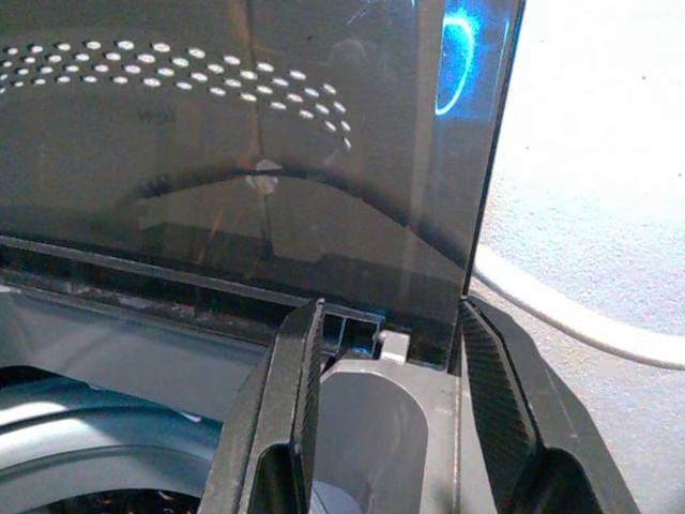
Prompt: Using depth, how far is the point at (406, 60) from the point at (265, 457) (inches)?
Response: The segment joining the point at (406, 60) and the point at (265, 457) has a length of 7.0 inches.

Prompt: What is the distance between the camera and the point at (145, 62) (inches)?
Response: The photo places the point at (145, 62) at a depth of 9.1 inches.

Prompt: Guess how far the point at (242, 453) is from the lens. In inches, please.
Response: The point at (242, 453) has a depth from the camera of 2.6 inches.

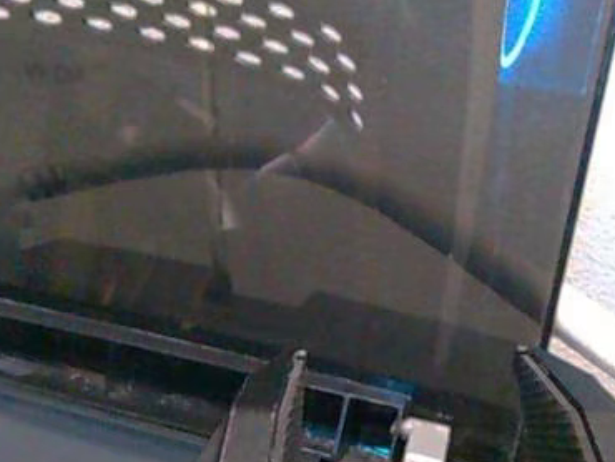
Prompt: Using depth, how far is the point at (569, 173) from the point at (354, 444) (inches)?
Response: The segment joining the point at (569, 173) and the point at (354, 444) has a length of 4.1 inches.

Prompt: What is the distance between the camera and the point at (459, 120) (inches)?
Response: The photo places the point at (459, 120) at a depth of 7.8 inches.

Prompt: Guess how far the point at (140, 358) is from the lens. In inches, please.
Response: The point at (140, 358) has a depth from the camera of 9.3 inches.

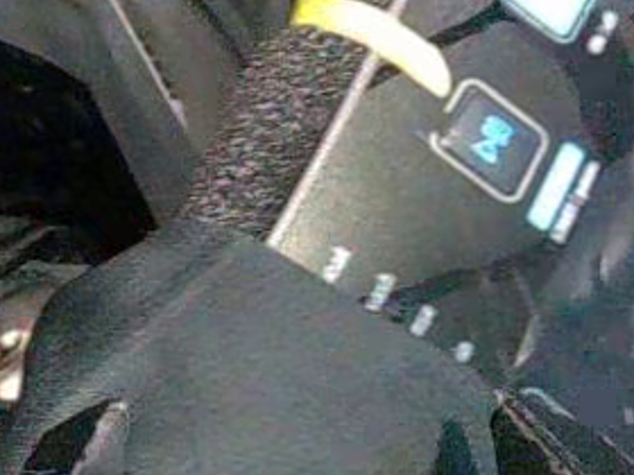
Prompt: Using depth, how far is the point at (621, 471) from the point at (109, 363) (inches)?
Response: The segment joining the point at (621, 471) and the point at (109, 363) has a length of 2.5 inches.

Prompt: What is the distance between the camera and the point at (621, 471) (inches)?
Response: The photo places the point at (621, 471) at a depth of 3.6 inches.

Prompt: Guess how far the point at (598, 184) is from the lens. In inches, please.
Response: The point at (598, 184) has a depth from the camera of 7.1 inches.

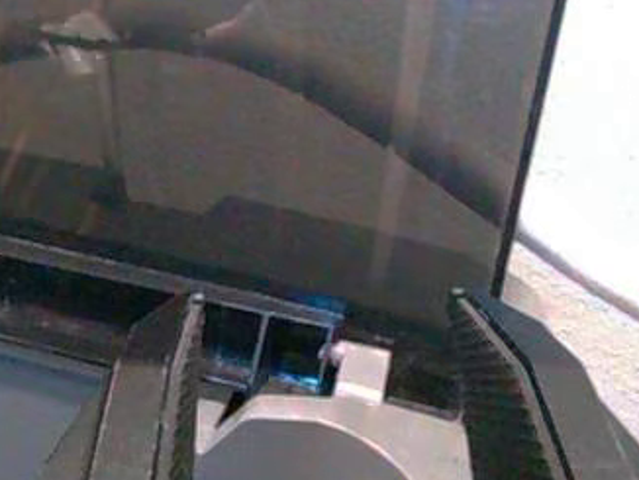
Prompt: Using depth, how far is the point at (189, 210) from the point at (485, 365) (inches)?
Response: The segment joining the point at (189, 210) and the point at (485, 365) has a length of 5.6 inches.

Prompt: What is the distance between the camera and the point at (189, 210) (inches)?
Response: The photo places the point at (189, 210) at a depth of 8.9 inches.

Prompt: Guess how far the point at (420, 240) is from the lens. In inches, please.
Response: The point at (420, 240) has a depth from the camera of 8.4 inches.

